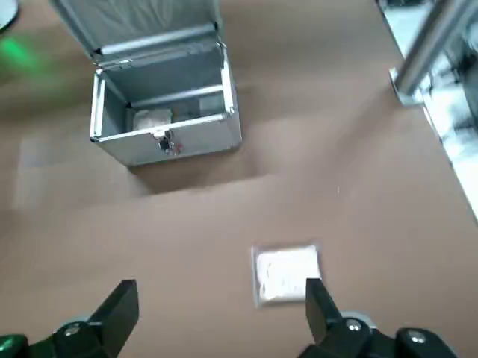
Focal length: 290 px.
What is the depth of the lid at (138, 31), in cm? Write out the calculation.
True span ≈ 24.8 cm
Edges: (72, 31), (216, 31)
Span in pixels = 216 - 72 = 144 px
Depth = focal length * true span / span in pixels = 290 * 24.8 / 144 = 49.9 cm
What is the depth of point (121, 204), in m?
0.567
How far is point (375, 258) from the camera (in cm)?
46.4
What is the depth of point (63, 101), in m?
0.687
